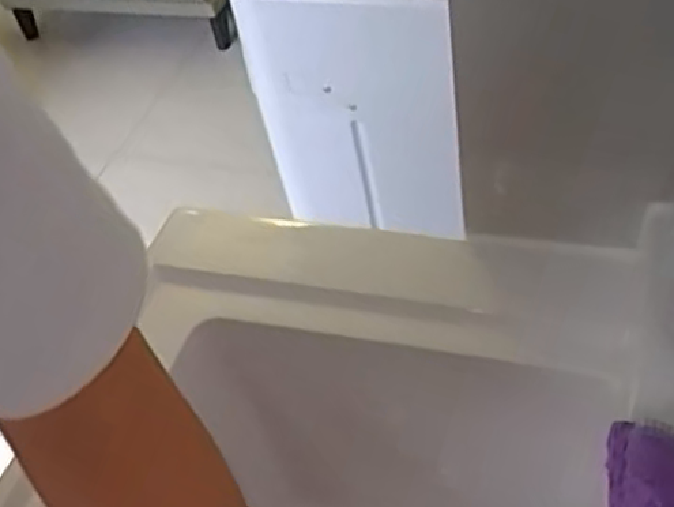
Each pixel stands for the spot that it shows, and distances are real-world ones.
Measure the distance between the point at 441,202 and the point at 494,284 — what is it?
41.8 centimetres

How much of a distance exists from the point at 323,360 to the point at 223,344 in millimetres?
70

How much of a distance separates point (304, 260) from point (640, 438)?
286 millimetres

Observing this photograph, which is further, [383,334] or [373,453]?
[373,453]

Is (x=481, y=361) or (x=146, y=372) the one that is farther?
(x=481, y=361)

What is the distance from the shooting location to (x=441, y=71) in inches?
32.30

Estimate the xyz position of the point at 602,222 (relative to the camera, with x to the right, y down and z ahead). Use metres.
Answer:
(0.217, -0.025, 0.675)

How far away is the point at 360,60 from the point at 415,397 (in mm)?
420

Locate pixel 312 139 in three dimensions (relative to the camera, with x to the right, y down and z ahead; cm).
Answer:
(-2.6, -12.7, 96.3)

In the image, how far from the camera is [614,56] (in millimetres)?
519

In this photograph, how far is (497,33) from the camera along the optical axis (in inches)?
20.74

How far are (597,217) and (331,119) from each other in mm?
358

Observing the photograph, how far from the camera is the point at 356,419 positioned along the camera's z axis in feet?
1.957

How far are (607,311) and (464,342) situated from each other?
89 millimetres

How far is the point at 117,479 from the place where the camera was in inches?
12.77

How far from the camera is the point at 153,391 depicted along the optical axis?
1.156ft

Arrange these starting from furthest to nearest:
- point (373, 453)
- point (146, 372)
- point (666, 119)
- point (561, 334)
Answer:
1. point (373, 453)
2. point (666, 119)
3. point (561, 334)
4. point (146, 372)

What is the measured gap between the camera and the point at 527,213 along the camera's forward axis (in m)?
0.701

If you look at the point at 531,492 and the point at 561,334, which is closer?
the point at 561,334

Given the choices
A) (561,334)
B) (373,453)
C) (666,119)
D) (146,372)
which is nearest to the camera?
(146,372)

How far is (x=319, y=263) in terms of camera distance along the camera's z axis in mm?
584

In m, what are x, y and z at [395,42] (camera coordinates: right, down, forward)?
(0.058, -0.204, 0.827)

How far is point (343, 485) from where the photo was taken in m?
0.646
